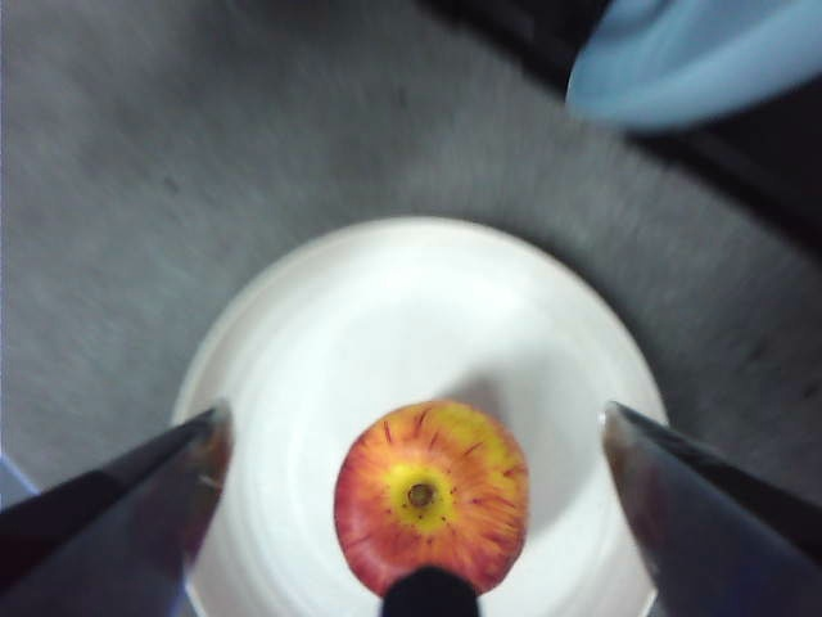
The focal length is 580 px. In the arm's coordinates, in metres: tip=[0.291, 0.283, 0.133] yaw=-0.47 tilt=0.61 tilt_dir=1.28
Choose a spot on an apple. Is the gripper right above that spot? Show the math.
Apple: at (432, 512)
Going straight down, the gripper lands at: (440, 426)
Offset right in the image ≈ -0.003 m
Offset up in the image ≈ -0.027 m
Image right, in the arm's axes = (cos(yaw), sin(yaw)) = (cos(-0.47), sin(-0.47)) = (0.892, -0.453)
Image up, in the arm's axes = (-sin(yaw), cos(yaw)) = (0.453, 0.892)
Move = offset right × image right + offset up × image up = -0.003 × (0.892, -0.453) + (-0.027) × (0.453, 0.892) = (-0.015, -0.023) m
Goal = tip + move = (0.291, 0.283) + (-0.015, -0.023) = (0.276, 0.260) m
Distance to move = √((-0.015)² + (-0.023)²) = 0.027 m
Lined up (within 0.02 m)? 0.027 ≥ 0.02, so no
